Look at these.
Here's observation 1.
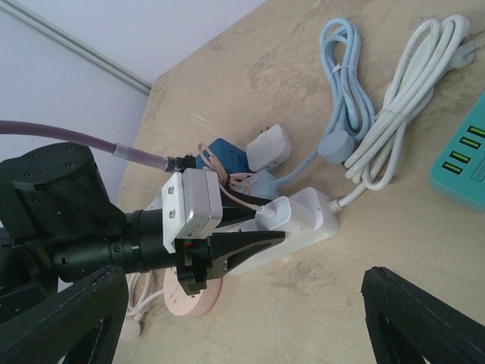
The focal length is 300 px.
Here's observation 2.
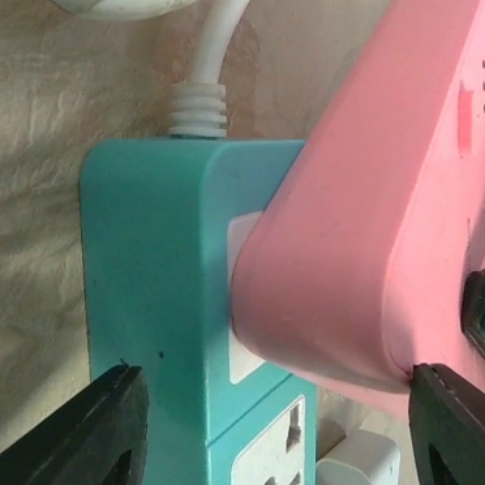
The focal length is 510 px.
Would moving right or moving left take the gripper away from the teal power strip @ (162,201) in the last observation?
Right

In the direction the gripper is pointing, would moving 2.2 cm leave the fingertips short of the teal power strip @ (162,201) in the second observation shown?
No

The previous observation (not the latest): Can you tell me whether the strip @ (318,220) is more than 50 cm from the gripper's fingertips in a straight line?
No

